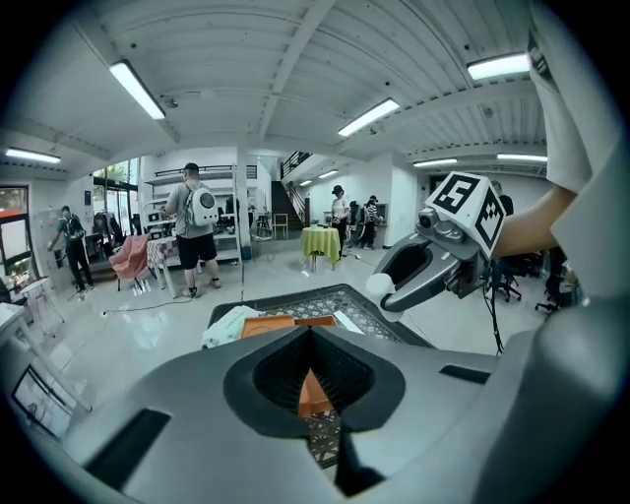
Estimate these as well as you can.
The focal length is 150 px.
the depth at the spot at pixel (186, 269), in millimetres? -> 1503 mm
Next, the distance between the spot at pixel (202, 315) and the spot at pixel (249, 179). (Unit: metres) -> 7.298 m
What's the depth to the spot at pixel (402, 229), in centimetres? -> 419.2 cm
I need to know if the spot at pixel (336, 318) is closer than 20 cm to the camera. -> No
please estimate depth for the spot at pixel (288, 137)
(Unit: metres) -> 3.033 m
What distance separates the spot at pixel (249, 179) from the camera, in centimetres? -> 681.0 cm
